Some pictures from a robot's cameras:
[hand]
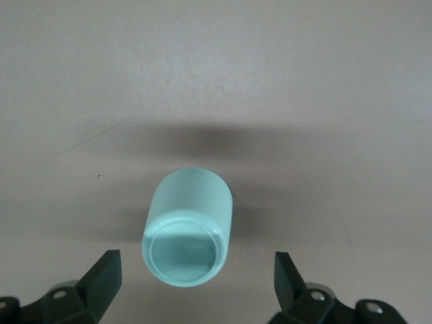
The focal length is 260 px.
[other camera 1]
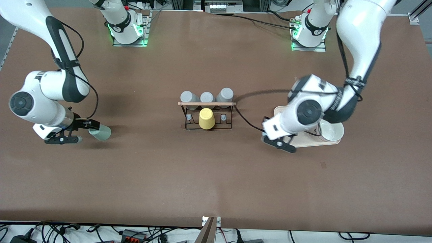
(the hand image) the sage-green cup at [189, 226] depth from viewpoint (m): 0.169
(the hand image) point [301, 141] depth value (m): 0.237
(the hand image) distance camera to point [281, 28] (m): 0.216
